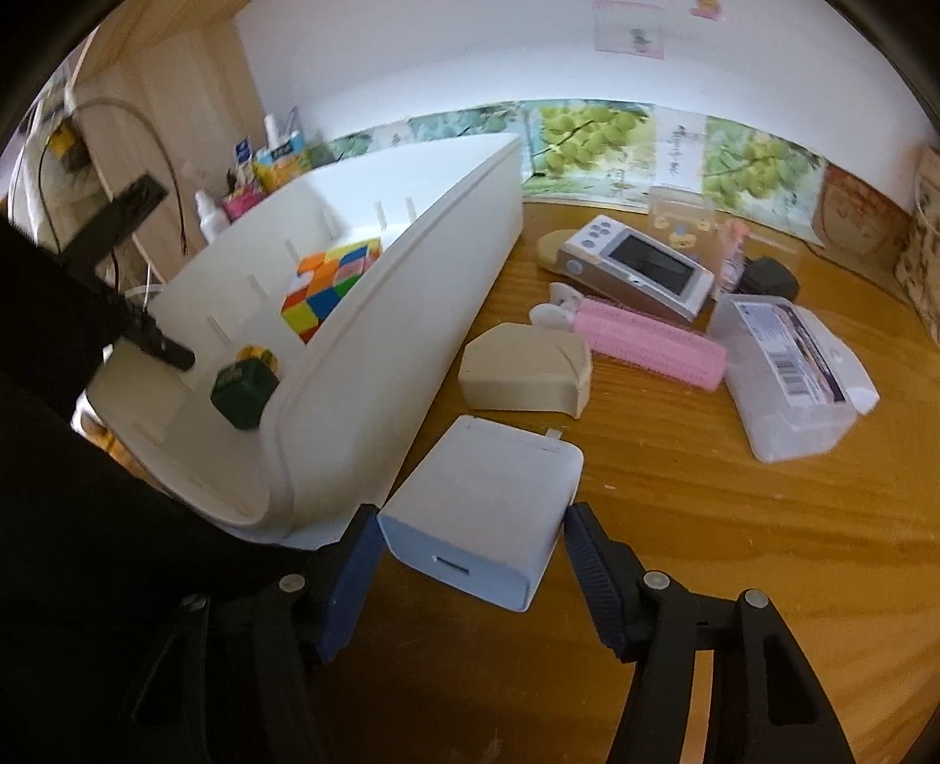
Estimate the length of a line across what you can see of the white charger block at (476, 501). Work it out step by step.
Actual size ≈ 5.0 cm
Endpoints: (411, 475), (557, 534)
Size in pixels = √((557 - 411)² + (534 - 475)²) = 157 px
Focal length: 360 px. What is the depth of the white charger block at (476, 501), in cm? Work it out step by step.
Depth = focal length × actual size / size in pixels = 360 × 5.0 / 157 = 11.5 cm
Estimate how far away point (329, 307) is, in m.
0.179
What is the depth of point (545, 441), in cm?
12.4
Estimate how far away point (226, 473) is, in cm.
18.6
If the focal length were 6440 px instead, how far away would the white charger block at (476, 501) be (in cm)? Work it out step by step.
Depth = focal length × actual size / size in pixels = 6440 × 5.0 / 157 = 205.1 cm
